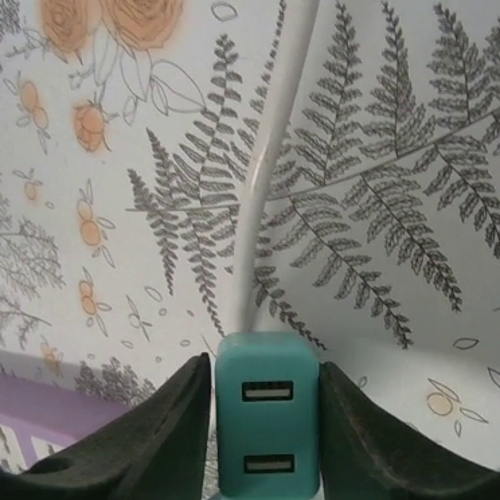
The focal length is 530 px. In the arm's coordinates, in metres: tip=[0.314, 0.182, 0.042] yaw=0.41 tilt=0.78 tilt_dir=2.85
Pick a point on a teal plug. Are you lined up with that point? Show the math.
Teal plug: pixel (268, 371)
Where the gripper would land, going straight down: (317, 335)
Gap right in the image ≈ 0.012 m, after correcting for the viewing angle (in raw pixels, the point is left of the landing spot)
Gap up in the image ≈ 0.010 m, after correcting for the viewing angle (in raw pixels, the point is below the landing spot)
Image right, in the arm's axes = (cos(yaw), sin(yaw)) = (cos(0.41), sin(0.41)) = (0.917, 0.399)
Image up, in the arm's axes = (-sin(yaw), cos(yaw)) = (-0.399, 0.917)
Move = gap right × image right + gap up × image up = 0.012 × (0.917, 0.399) + 0.010 × (-0.399, 0.917) = (0.007, 0.014) m
Goal = tip + move = (0.314, 0.182) + (0.007, 0.014) = (0.321, 0.196) m
Length of the move = √(0.007² + 0.014²) = 0.016 m
Lined up (within 0.02 m)? 0.016 < 0.02, so yes
